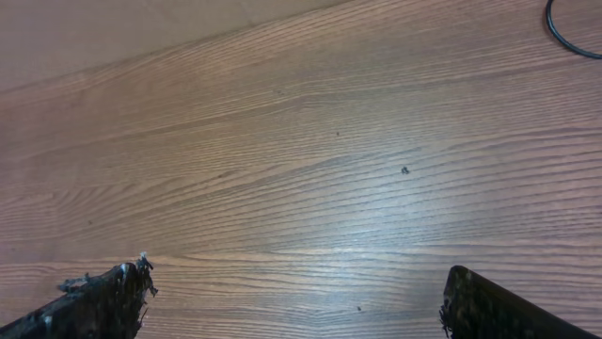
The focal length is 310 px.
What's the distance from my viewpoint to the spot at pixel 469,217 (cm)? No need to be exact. around 35 cm
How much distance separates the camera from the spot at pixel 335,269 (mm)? around 380 mm
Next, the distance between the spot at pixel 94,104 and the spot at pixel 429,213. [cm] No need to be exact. around 62 cm
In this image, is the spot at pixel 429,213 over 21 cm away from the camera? yes
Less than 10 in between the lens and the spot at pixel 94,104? no
